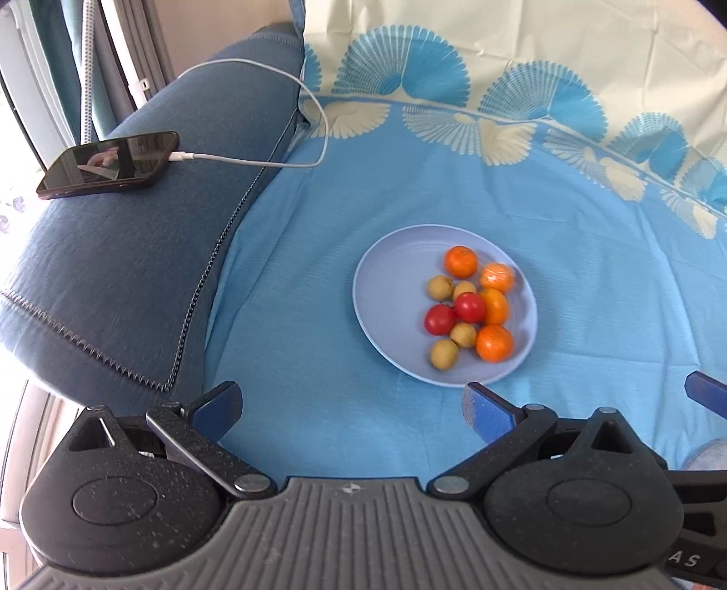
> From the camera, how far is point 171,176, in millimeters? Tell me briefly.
The camera is separated from point 171,176 by 267 millimeters.
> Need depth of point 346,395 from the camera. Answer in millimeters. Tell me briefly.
The depth of point 346,395 is 305 millimeters.
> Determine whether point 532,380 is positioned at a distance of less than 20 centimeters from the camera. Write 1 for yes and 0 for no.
0
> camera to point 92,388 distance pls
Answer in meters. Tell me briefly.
Point 92,388 is at a depth of 0.187 meters.
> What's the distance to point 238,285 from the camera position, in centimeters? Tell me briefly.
The distance from the camera to point 238,285 is 36.6 centimeters.
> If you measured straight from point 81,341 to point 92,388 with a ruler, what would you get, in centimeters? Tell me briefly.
Taking depth into account, point 81,341 and point 92,388 are 3.6 centimeters apart.
